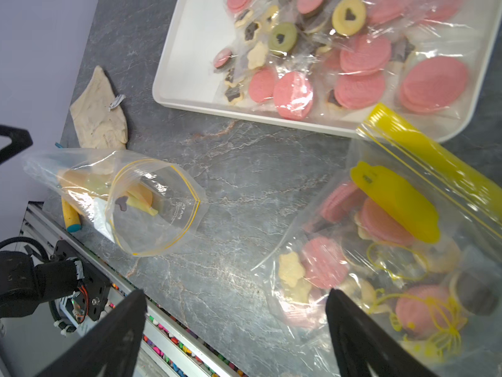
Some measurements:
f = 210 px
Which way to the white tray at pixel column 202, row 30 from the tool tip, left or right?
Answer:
left
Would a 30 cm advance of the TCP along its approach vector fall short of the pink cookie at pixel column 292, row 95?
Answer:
no
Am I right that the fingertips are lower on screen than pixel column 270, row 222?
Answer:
yes
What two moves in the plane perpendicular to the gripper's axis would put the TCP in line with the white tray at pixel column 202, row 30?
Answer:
left by 5.5 cm / up by 14.2 cm
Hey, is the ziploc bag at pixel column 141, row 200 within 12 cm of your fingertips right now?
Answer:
no
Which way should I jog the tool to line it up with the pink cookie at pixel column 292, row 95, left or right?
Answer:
right
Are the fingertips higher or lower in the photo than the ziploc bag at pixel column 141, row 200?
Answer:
lower
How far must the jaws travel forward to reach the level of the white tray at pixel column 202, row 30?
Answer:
35.0 cm
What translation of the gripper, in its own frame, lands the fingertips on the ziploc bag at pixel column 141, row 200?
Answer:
left by 15.0 cm / down by 8.7 cm / forward by 22.7 cm
